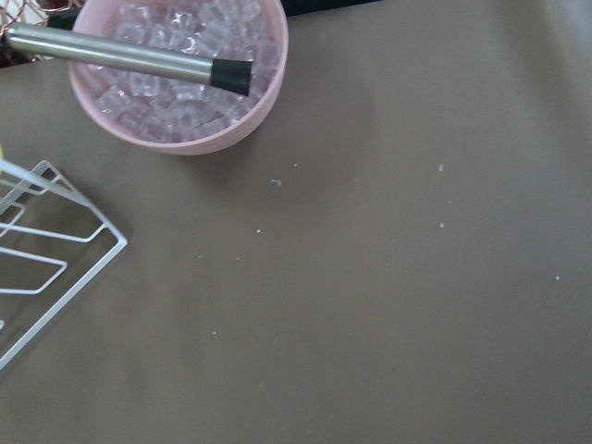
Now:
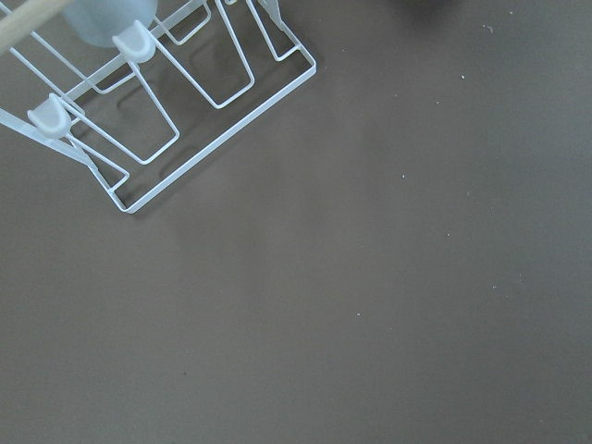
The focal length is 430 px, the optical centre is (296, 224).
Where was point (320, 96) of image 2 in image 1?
[131, 267]
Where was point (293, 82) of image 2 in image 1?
[103, 259]
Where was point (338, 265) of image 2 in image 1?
[158, 431]
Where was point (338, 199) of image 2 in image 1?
[154, 365]
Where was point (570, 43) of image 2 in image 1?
[351, 185]
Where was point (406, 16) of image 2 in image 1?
[203, 180]
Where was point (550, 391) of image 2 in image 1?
out of view
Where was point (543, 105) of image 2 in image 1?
[333, 247]
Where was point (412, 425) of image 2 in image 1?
out of view
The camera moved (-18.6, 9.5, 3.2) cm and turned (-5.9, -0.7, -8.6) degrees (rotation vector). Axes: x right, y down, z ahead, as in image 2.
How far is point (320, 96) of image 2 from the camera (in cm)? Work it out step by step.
Match in image 1: (131, 267)
Lens distortion: small
With the camera's turn undone = (131, 267) rotated by (5.9, 0.7, 8.6) degrees = (136, 198)
Disparity in x = 136 - 320 = -184 px
Pixels from centre = 136 - 296 = -160 px
Depth = (focal length * move right - pixels from centre * move ahead) / disparity = (430 * (-18.6) - (-160) * 3.2) / (-184) = (-7998 - (-512)) / (-184) = -7486 / (-184) = 40.7 cm
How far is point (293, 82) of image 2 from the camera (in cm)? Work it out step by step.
Match in image 1: (103, 259)
Lens distortion: small
With the camera's turn undone = (103, 259) rotated by (5.9, 0.7, 8.6) degrees = (109, 186)
Disparity in x = 109 - 293 = -184 px
Pixels from centre = 109 - 296 = -187 px
Depth = (focal length * move right - pixels from centre * move ahead) / disparity = (430 * (-18.6) - (-187) * 3.2) / (-184) = (-7998 - (-598.4)) / (-184) = -7399.6 / (-184) = 40.2 cm
